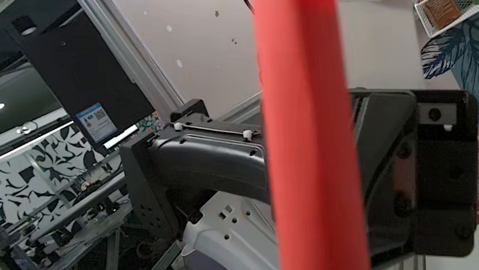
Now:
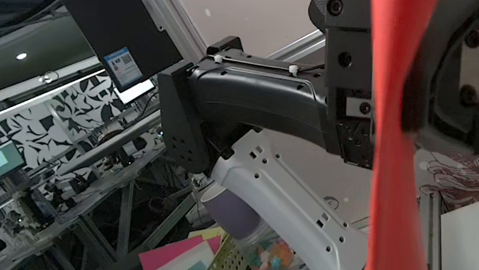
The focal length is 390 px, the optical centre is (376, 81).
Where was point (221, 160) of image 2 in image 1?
[190, 225]
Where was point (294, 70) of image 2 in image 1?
[249, 135]
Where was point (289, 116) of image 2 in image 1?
[249, 183]
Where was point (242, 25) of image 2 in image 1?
[214, 73]
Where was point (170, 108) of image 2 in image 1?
[134, 178]
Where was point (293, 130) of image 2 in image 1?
[255, 195]
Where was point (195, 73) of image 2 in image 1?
[156, 143]
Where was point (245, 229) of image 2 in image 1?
out of view
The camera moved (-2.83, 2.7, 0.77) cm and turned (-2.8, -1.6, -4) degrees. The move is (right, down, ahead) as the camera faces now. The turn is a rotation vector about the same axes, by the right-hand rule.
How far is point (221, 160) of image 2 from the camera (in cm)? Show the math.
In image 1: (190, 225)
Lens distortion: small, but non-square pixels can throw off triangulation
Estimated depth ≈ 39.7 cm
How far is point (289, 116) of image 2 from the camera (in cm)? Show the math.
In image 1: (249, 183)
Lens distortion: small, but non-square pixels can throw off triangulation
Estimated depth ≈ 32.2 cm
